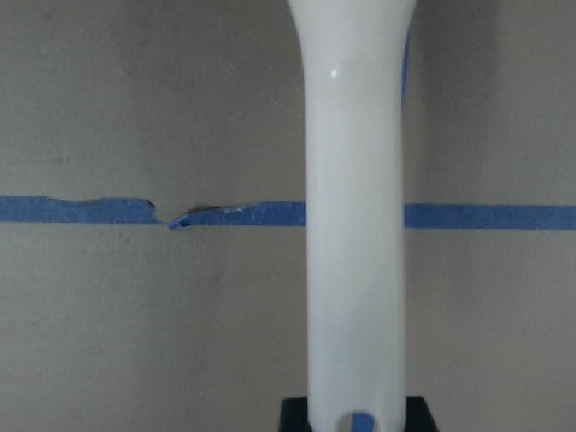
closer to camera (the spot at <200, 428> vs the spot at <297, 194>) = the spot at <297, 194>
the spot at <269, 145> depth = 198 mm
the spot at <269, 145> ↔ the spot at <25, 372> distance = 136 mm
sensor-to-spot at <257, 25> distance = 185 mm
distance camera to the spot at <552, 67> = 190 mm
greater camera distance (the spot at <42, 123>, the spot at <25, 372>) = the spot at <25, 372>
Euclidean the spot at <42, 123>–the spot at <297, 194> = 90 mm
